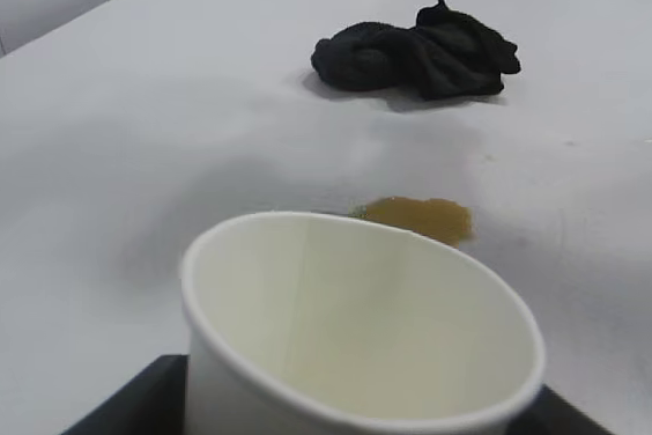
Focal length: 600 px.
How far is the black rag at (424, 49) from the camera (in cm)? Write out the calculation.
Real size ≈ 12.1 cm
Opposite edges: (311, 59), (510, 42)
Size in pixels = √((510 − 311)² + (59 − 42)²) = 200 px
Distance = focal length × real size / size in pixels = 600 × 12.1 / 200 = 36.3 cm
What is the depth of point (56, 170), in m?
0.296
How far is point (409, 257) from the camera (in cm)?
12.3
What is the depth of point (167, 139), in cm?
32.5
